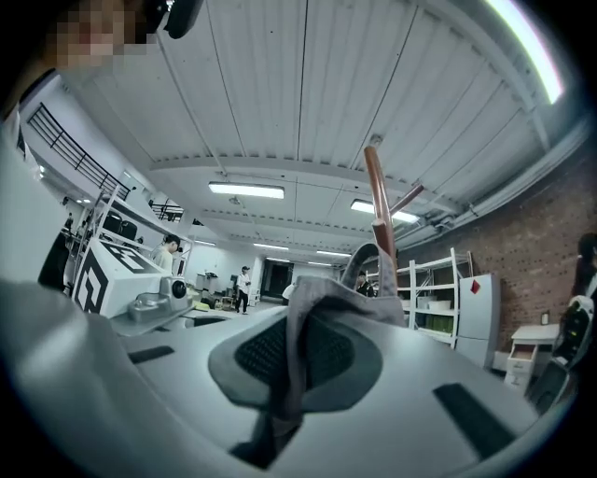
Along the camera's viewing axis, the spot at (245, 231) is 4.2 metres out.
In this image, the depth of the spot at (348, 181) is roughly 1.6 metres.
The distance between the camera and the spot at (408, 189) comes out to 1.6 metres.
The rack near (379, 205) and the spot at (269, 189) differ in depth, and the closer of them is the rack near (379, 205).
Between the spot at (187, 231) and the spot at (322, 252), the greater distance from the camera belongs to the spot at (322, 252).
